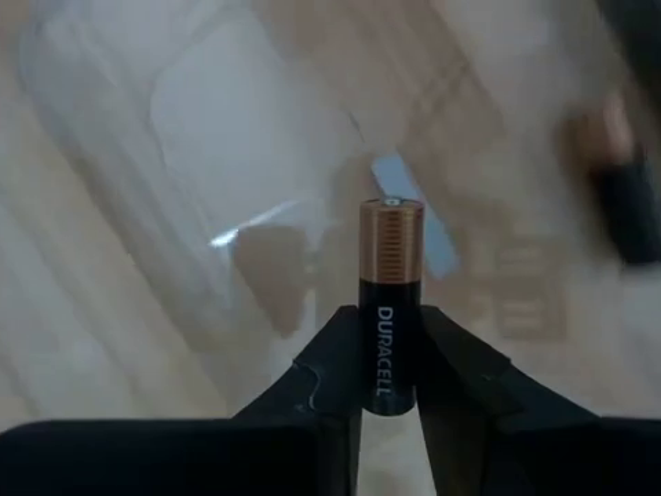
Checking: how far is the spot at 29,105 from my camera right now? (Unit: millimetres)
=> 150 millimetres
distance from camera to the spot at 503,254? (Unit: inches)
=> 5 inches
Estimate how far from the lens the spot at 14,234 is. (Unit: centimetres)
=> 16 centimetres
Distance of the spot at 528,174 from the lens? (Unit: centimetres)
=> 13 centimetres
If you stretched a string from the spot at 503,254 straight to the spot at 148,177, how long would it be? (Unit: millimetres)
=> 116 millimetres
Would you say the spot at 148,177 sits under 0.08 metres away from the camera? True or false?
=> false
